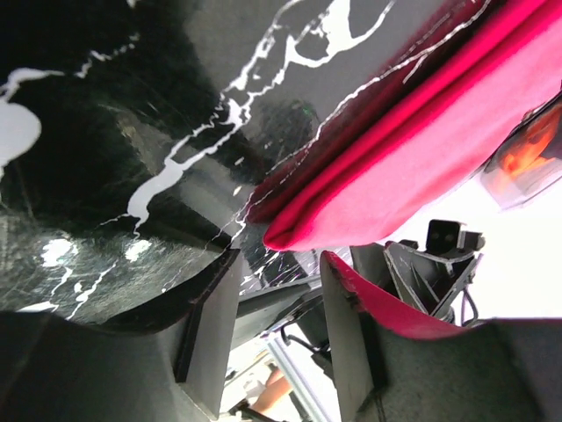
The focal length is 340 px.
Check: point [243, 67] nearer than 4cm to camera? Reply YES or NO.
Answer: NO.
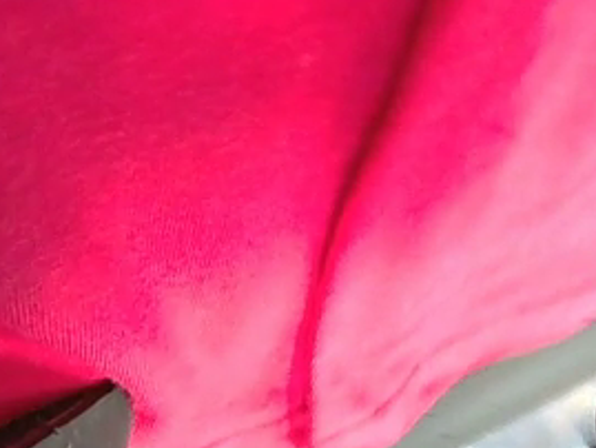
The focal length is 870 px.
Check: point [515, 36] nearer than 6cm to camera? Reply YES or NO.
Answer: NO.
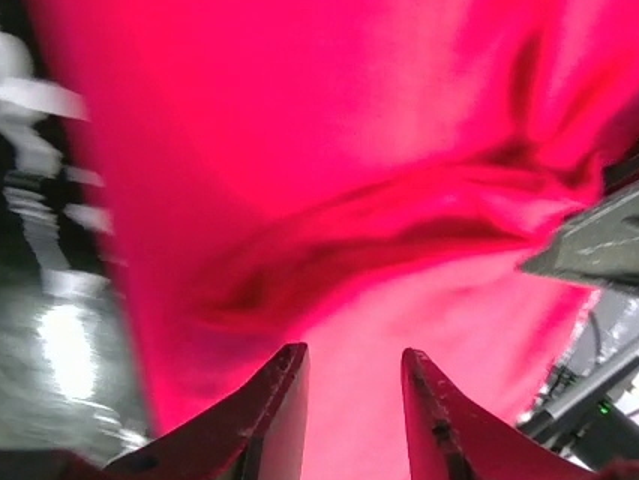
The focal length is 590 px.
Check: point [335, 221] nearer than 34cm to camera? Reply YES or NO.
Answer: YES.
